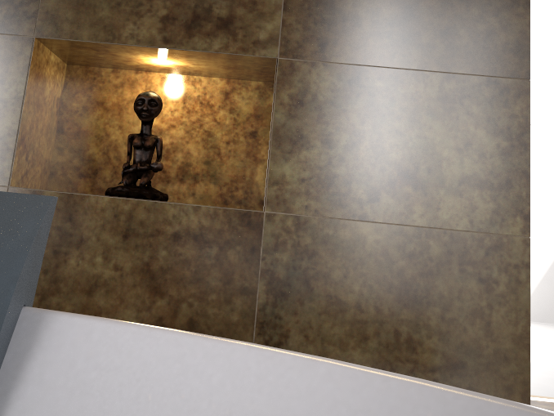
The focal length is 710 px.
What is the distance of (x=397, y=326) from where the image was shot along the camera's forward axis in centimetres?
162

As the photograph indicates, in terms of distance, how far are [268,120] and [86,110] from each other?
0.50 m

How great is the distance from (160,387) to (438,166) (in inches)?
42.3

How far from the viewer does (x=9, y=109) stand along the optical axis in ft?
5.30

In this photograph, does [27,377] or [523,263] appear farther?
[523,263]

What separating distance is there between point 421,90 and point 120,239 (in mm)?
766

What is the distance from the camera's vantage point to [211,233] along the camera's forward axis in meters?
1.62

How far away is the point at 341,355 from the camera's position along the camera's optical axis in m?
1.62

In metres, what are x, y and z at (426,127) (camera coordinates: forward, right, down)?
(1.64, 0.34, -0.18)

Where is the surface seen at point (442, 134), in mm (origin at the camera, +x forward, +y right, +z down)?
(1637, 379, -169)

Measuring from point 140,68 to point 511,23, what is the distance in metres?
0.96

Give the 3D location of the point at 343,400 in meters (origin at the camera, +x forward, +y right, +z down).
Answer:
(0.64, 0.05, 0.16)

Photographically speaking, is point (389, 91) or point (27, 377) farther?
point (389, 91)

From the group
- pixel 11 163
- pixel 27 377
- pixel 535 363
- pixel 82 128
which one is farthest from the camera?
pixel 535 363

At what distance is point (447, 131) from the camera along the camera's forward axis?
1.64m

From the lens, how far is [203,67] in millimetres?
1798

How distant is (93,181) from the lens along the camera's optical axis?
6.24ft

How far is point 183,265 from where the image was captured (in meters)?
1.62

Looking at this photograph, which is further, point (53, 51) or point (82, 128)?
point (82, 128)

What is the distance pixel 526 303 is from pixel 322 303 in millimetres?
440

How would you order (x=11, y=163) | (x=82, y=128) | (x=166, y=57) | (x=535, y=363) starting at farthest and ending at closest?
(x=535, y=363)
(x=82, y=128)
(x=166, y=57)
(x=11, y=163)

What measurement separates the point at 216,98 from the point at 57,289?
2.12ft

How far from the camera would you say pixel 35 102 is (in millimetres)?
1698
